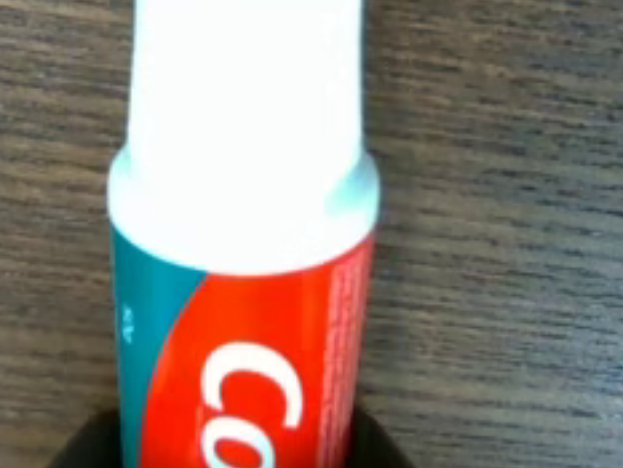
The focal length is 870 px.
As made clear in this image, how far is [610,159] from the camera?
0.279 feet

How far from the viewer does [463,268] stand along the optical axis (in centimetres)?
9.0

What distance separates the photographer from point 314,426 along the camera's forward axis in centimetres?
7.3

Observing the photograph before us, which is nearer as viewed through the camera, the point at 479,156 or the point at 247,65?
the point at 247,65

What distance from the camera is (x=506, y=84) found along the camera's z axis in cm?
8.0

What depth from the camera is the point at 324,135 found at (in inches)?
2.50

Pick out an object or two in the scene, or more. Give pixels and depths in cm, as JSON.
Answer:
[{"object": "tube", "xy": [239, 282], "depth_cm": 6.4}]

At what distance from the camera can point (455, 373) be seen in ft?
0.316

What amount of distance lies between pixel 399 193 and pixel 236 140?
2.8 centimetres

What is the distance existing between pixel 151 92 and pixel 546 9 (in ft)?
0.121

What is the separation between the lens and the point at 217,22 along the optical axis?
0.059m

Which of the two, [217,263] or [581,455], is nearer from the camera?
[217,263]

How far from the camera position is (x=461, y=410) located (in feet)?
0.324

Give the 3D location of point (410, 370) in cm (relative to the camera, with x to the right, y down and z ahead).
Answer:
(1.0, 1.4, 9.6)

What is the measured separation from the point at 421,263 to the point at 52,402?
42 mm

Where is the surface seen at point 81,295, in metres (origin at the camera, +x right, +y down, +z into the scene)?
(-0.024, 0.006, 0.088)
